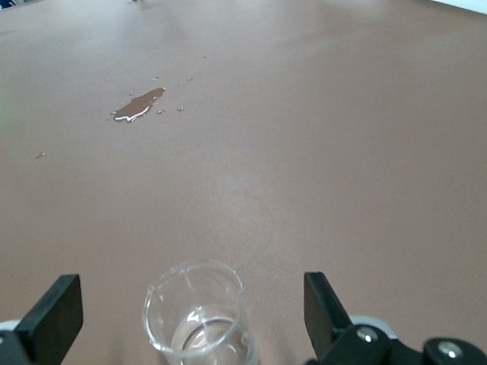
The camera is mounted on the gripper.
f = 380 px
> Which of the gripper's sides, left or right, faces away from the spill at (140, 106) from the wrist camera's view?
Right.
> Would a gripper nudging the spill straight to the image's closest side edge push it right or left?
Left.
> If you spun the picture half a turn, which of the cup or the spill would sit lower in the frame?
The spill.
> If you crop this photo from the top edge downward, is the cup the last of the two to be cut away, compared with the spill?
Yes.
